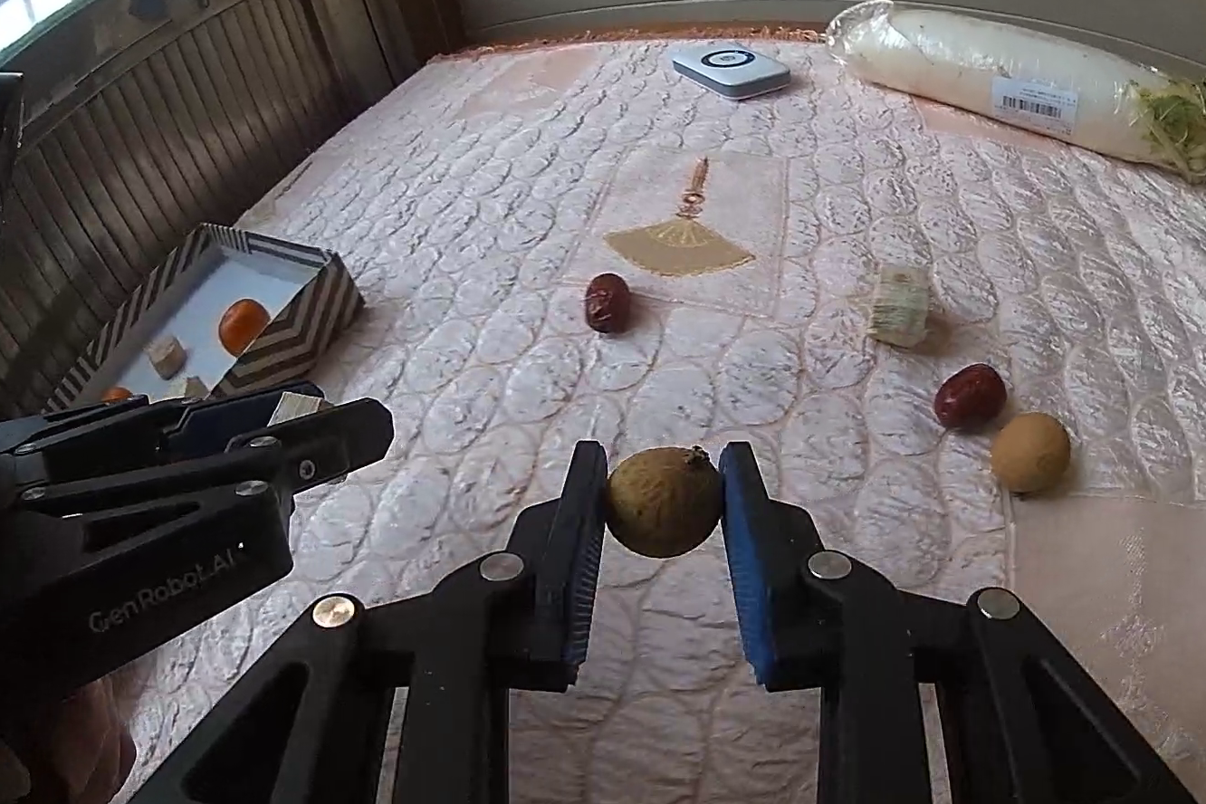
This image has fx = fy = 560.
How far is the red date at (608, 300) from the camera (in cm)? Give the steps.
True size ≈ 2.7 cm
Edge pixels: (608, 272), (608, 333)
Apparent size = 333 - 272 = 61 px
Distance = focal length * true size / apparent size = 560 * 2.7 / 61 = 24.8 cm
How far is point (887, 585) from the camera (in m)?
0.071
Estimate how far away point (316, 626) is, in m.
0.060
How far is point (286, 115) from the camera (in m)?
0.554
